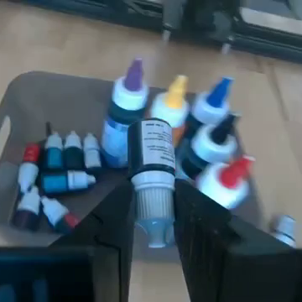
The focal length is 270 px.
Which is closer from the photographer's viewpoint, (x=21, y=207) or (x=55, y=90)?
(x=21, y=207)

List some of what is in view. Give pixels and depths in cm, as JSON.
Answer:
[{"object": "small white-capped bottle", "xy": [152, 171], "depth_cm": 10.1}]

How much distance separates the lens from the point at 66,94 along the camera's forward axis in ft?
0.794

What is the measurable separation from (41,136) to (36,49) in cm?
17.5

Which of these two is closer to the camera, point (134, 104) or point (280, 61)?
point (134, 104)

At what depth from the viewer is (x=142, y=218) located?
94 millimetres

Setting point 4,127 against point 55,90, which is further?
point 55,90

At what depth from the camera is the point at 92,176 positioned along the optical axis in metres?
0.250

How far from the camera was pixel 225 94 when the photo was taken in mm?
217

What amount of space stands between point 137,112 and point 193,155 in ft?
0.184

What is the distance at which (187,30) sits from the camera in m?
0.458

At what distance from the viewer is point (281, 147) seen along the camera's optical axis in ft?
1.181

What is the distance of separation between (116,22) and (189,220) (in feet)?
1.486

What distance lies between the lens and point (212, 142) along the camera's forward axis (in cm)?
19.8

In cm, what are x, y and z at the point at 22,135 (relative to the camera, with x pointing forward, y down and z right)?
(23.8, -1.4, -11.9)

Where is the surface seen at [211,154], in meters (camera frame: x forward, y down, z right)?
(0.199, 0.003, 0.043)

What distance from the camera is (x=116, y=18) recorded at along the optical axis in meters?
0.455

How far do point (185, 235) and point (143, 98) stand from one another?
0.470 feet
